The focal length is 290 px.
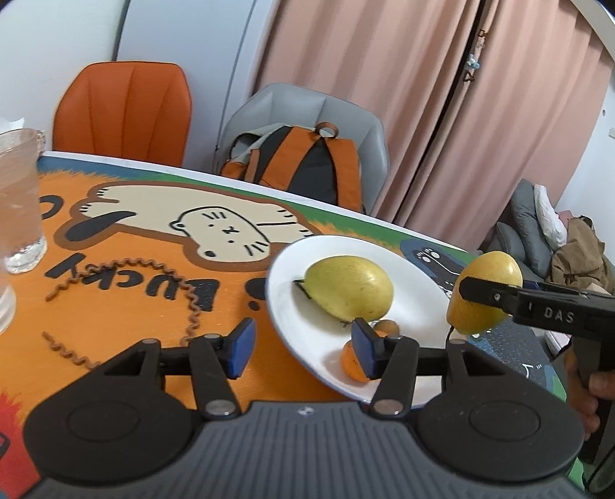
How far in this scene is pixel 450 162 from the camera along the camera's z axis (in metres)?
1.46

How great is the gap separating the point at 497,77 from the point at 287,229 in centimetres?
168.2

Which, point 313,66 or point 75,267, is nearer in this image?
point 75,267

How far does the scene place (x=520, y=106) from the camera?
1.22 metres

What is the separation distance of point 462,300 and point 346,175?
54.9 centimetres

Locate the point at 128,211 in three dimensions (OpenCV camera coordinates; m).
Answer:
(-0.220, -0.055, 0.307)

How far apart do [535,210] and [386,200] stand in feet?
4.09

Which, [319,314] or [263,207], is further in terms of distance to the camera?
[263,207]

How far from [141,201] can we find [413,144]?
1473mm

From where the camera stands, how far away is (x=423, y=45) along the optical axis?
1101mm

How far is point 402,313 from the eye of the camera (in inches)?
11.80

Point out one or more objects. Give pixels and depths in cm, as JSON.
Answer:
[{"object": "yellow-green pear", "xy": [350, 288], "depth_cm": 23.6}, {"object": "white plate", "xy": [419, 307], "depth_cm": 30.1}]

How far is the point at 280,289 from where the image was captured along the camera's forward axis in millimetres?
241

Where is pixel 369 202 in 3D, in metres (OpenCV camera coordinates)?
(0.181, -0.146, 0.765)

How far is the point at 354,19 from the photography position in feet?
3.39

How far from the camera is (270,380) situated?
20.3 centimetres

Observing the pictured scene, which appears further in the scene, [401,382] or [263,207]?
[263,207]

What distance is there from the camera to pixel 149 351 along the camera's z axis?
8.4 cm
